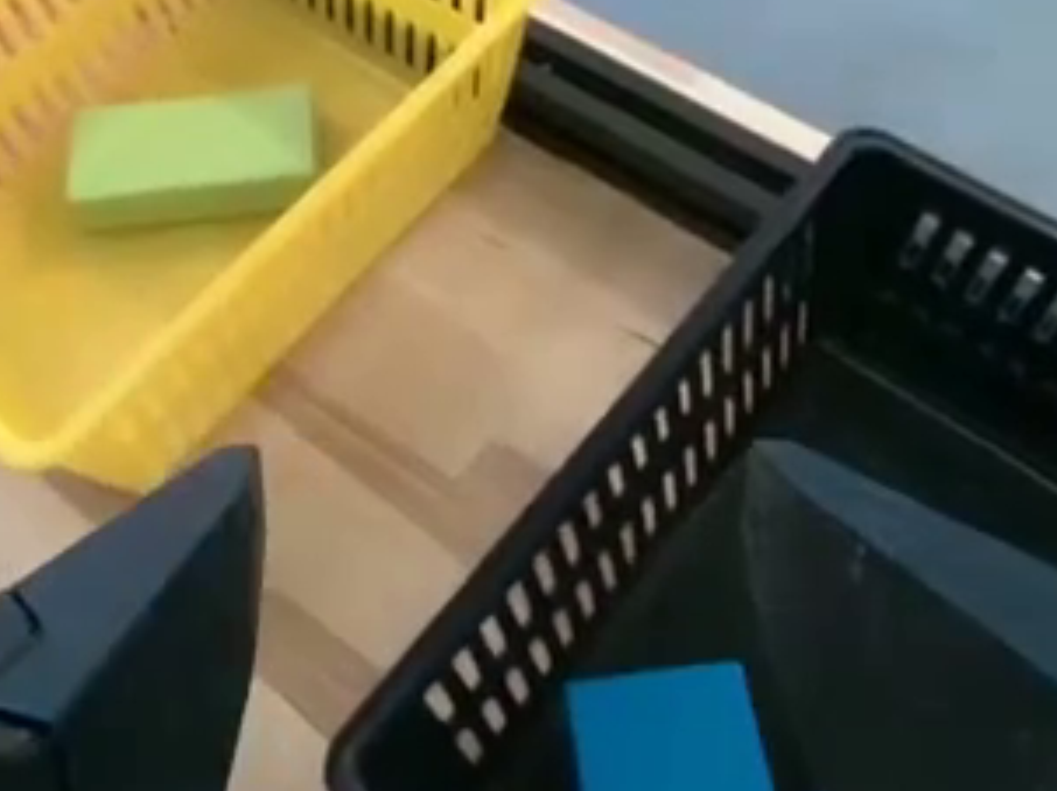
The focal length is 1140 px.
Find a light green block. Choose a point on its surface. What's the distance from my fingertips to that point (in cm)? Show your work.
Where the fingertips would meet: at (515, 492), depth ≈ 10.9 cm
Light green block: at (183, 159), depth ≈ 27.6 cm
Forward = object depth − fingertip depth = 27.6 − 10.9 = 16.7 cm
Right of the fingertips ≈ -6.5 cm
Down from the fingertips ≈ -5.3 cm
Straight-line distance = √(forward² + right² + down²) = √(16.7² + (-6.5)² + (-5.3)²) = 18.7 cm
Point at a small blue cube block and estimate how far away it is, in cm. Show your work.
Position in the image: (673, 764)
Edges: (580, 785), (764, 759)
Size in the image = √((764 − 580)² + (785 − 759)²) = 186 px
Actual size ≈ 3.0 cm
Depth = focal length × actual size ÷ size in the image = 1140 × 3.0 ÷ 186 = 18.4 cm
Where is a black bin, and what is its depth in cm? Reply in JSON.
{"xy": [922, 334], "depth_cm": 23.2}
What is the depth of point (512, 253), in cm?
27.5
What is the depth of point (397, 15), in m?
0.285
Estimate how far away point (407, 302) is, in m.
0.271
